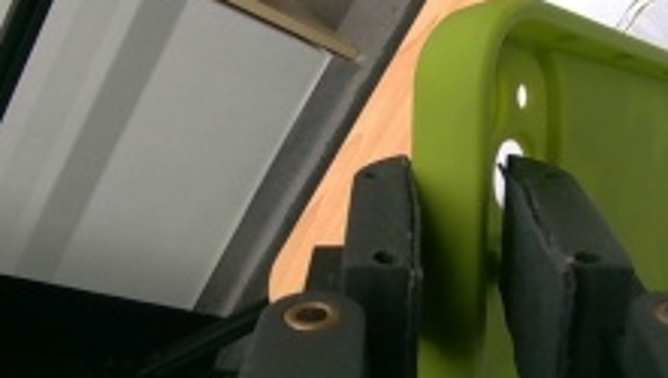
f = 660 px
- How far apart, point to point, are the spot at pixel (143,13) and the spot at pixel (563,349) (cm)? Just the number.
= 127.1
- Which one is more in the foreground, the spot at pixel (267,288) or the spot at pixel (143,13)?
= spot at pixel (143,13)
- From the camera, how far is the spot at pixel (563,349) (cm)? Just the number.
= 7.5
